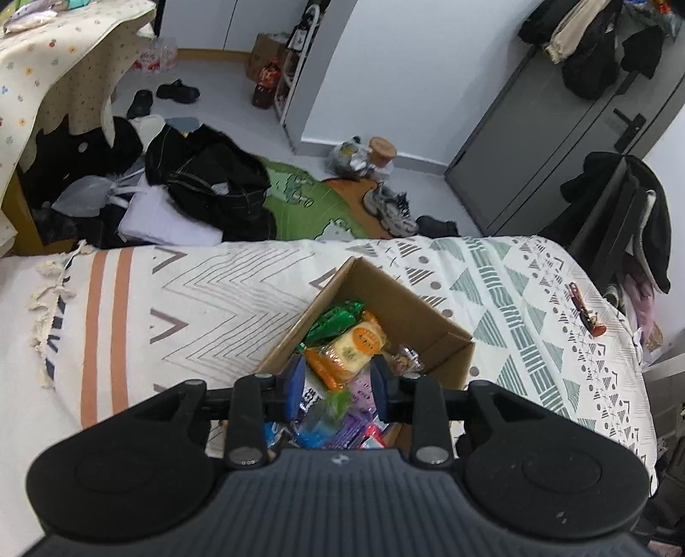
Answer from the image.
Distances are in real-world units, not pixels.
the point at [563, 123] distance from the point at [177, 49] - 238 centimeters.
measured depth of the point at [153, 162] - 79 centimeters.
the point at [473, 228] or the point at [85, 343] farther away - The point at [473, 228].
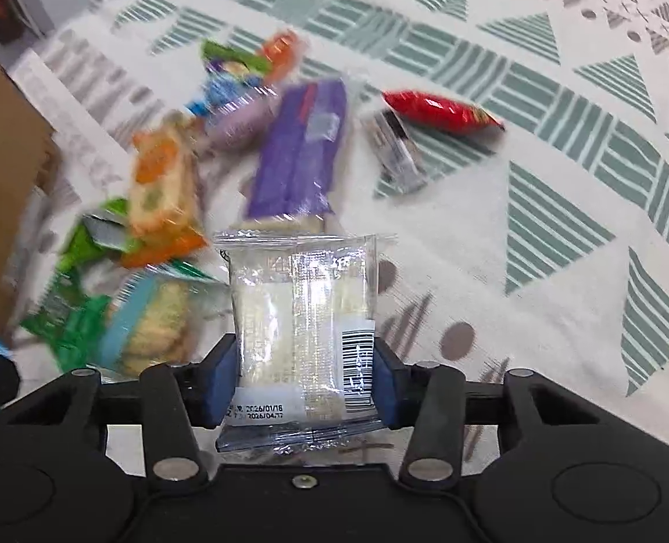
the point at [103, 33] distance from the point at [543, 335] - 46 centimeters.
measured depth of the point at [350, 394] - 12 centimeters.
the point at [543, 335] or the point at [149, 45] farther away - The point at [149, 45].
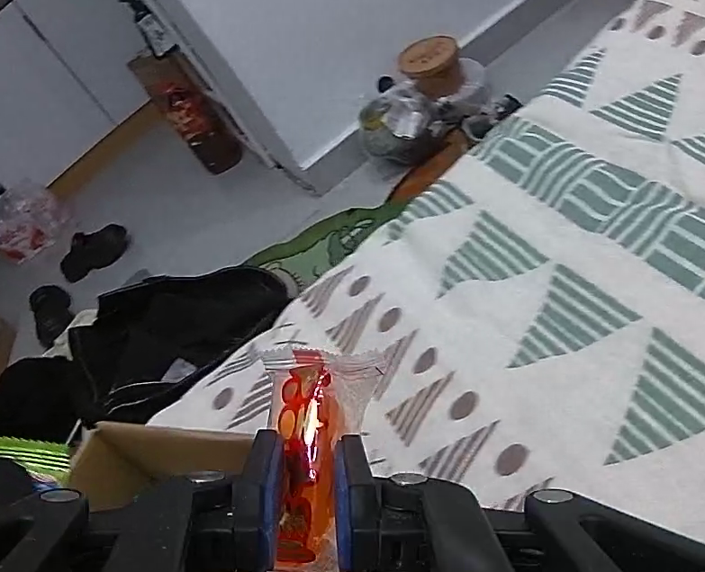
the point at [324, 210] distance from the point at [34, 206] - 124 centimeters.
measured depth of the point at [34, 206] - 214 centimeters.
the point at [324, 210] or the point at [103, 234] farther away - The point at [103, 234].
